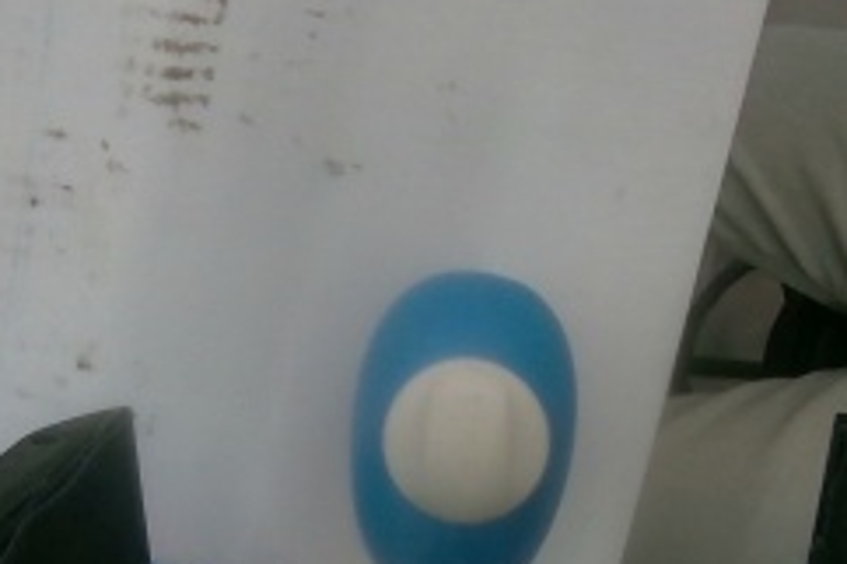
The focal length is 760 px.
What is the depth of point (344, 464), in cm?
34.4
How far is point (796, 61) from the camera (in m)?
0.446
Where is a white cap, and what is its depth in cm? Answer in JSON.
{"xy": [463, 439], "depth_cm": 14.6}
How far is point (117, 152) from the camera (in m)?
0.336
